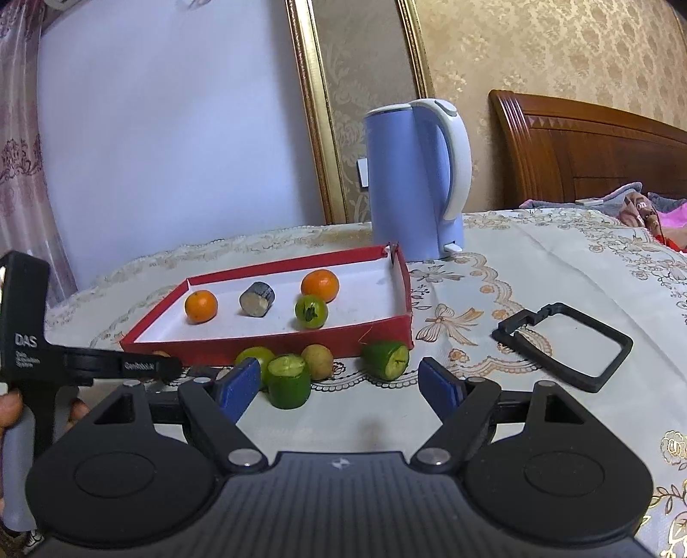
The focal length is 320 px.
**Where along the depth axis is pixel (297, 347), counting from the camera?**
10.6 inches

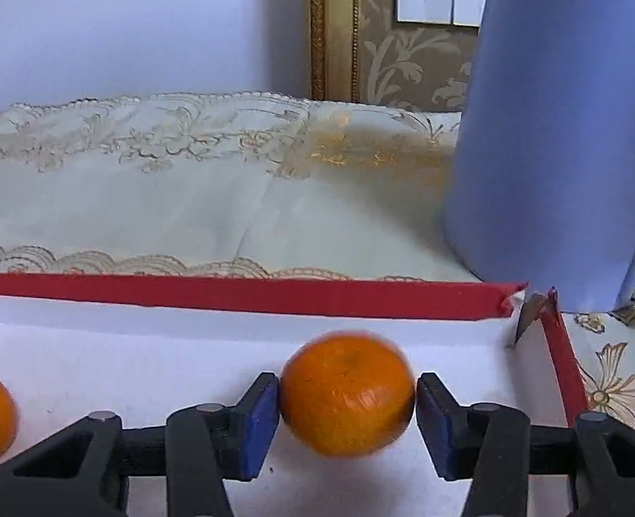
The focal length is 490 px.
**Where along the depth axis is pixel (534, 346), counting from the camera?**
8.0 inches

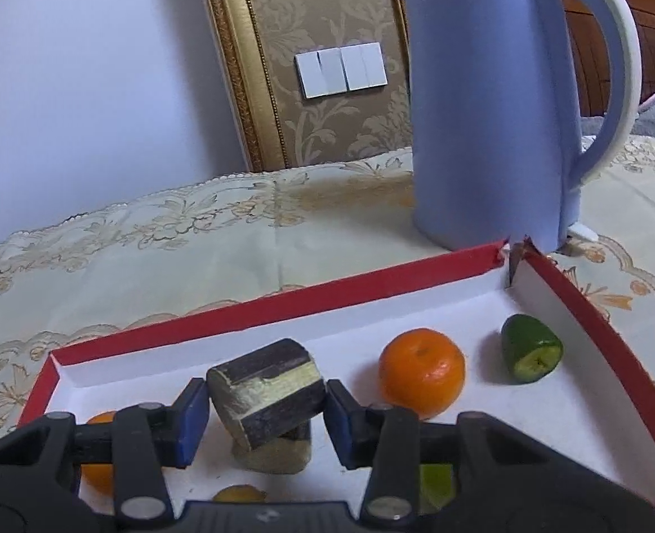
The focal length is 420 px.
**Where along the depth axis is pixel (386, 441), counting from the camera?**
3.3 inches

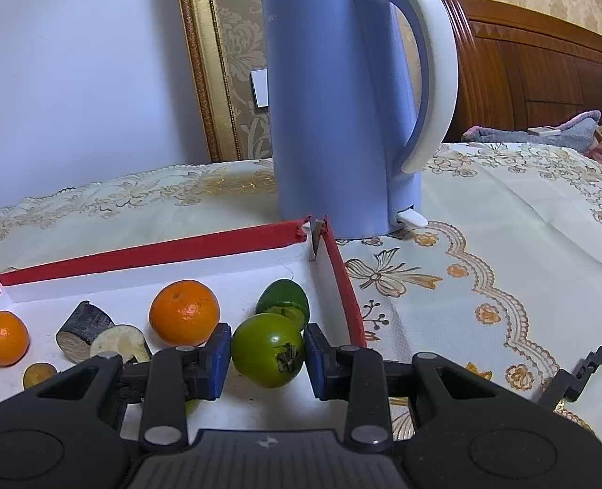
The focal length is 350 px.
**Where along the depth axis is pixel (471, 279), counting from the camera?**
9.5 inches

